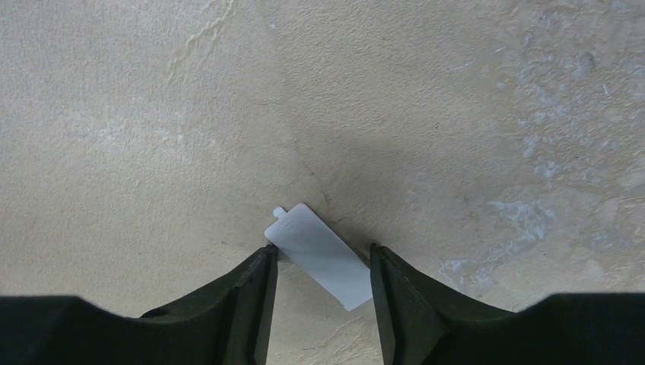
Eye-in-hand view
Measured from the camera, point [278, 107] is 12.4cm away.
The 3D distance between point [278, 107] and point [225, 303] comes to 7.4cm.
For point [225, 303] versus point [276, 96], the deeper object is point [276, 96].
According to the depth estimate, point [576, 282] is 15.8cm from the camera.
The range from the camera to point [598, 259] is 15.2cm.
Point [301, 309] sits 17.0cm from the camera.
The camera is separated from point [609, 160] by 13.1cm.
